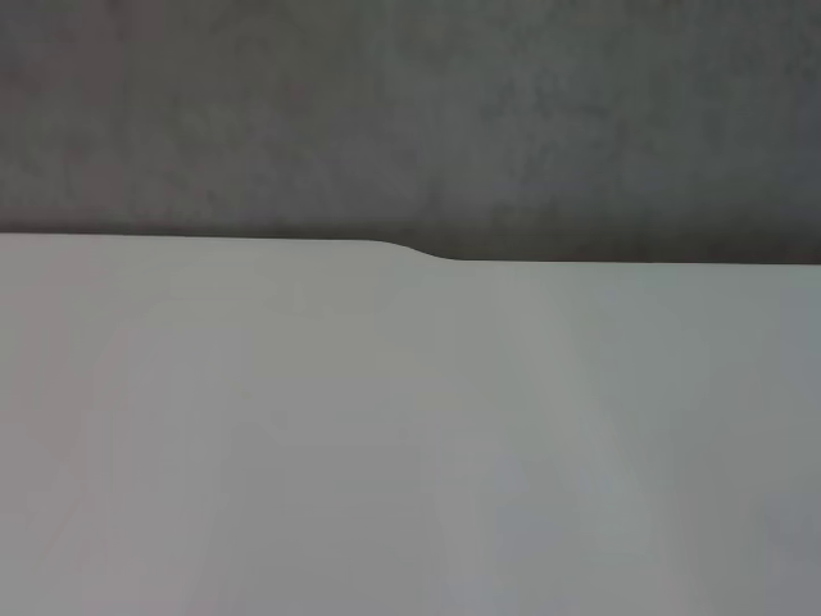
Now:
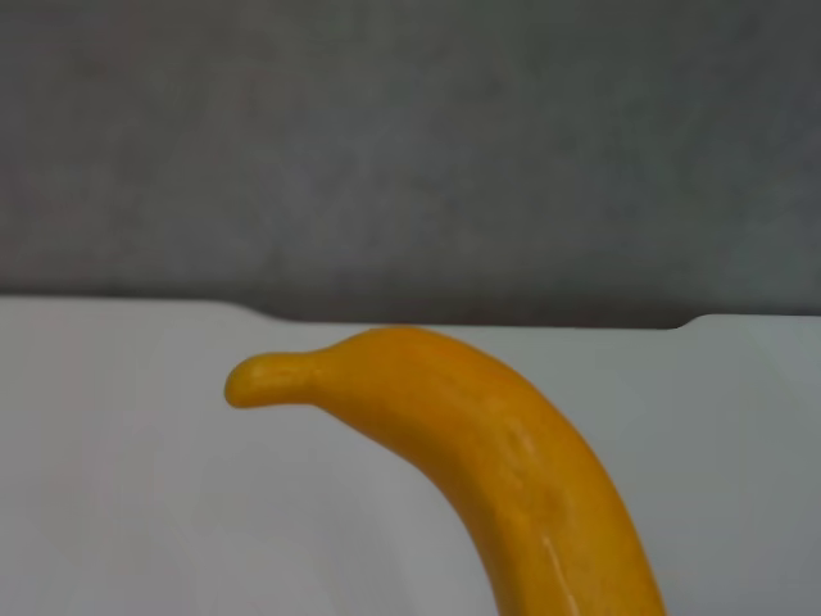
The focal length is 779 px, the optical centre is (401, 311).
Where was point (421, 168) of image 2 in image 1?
[582, 100]
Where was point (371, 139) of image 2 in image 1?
[531, 70]
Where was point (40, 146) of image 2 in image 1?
[202, 93]
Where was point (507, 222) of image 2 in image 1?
[673, 157]
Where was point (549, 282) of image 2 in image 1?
[716, 223]
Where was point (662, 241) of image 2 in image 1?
out of view
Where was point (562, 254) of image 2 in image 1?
[732, 191]
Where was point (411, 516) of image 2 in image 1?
[594, 457]
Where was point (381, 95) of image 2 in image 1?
[544, 21]
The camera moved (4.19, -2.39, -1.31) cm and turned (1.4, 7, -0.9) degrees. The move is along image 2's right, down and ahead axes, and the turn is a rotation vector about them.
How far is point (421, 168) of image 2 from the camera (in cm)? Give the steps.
Same point in image 1: (582, 100)
Lens distortion: small
With the camera's turn undone = (582, 100) rotated by (-1.4, -7, 0.9) degrees = (486, 126)
Parallax in x = 486 - 421 = 65 px
Pixels from centre = 486 - 401 = 85 px
Depth = (focal length * move right - pixels from centre * move ahead) / parallax = (779 * 4.19 - 85 * (-1.31)) / 65 = (3264.01 - (-111.35)) / 65 = 3375.36 / 65 = 51.9 cm
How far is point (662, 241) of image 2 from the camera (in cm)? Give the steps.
Same point in image 1: out of view, so can't triangulate
Depth by eye: about 59.3 cm
